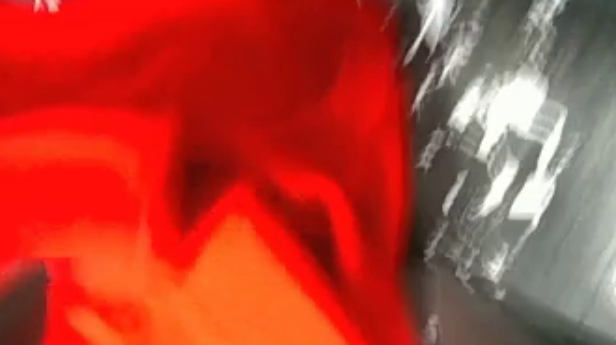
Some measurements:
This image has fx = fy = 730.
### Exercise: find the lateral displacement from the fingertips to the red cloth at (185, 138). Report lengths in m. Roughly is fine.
Left by 0.02 metres.

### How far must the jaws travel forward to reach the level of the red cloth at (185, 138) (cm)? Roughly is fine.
9 centimetres.

